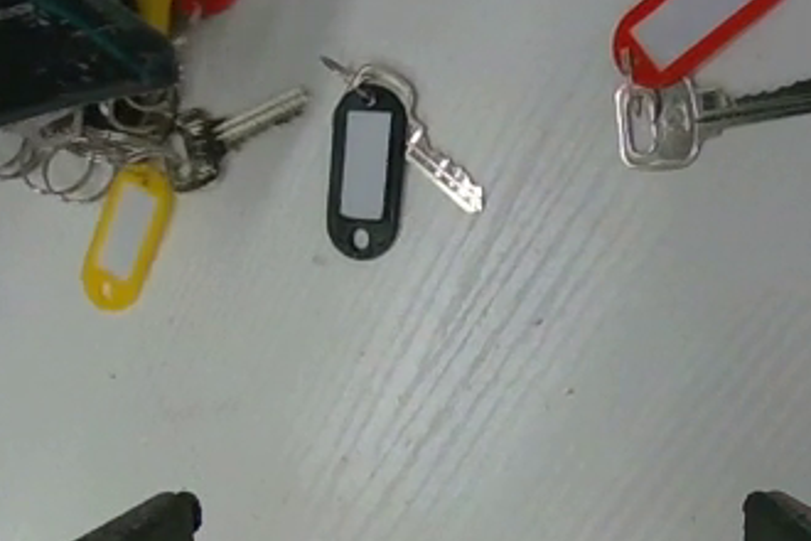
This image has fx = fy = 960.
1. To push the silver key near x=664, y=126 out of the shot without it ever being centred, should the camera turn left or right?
Left
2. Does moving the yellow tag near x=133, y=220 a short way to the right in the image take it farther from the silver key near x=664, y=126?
No
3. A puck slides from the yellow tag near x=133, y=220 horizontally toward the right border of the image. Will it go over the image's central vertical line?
Yes
